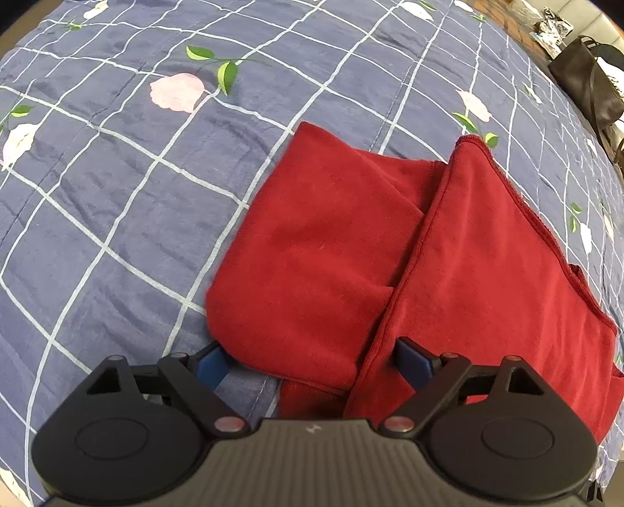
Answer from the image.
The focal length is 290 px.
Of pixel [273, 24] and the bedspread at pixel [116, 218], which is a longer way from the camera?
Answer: pixel [273, 24]
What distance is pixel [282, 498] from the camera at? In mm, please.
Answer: approximately 39 mm
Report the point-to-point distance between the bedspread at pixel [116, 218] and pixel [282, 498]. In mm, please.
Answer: approximately 176 mm
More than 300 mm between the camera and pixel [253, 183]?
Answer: nope
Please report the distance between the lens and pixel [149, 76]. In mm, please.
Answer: approximately 171 mm
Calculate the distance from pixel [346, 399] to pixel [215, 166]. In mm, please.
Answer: approximately 161 mm
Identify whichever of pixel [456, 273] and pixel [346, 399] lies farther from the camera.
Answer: pixel [456, 273]
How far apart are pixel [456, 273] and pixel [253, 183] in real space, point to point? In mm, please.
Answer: approximately 141 mm
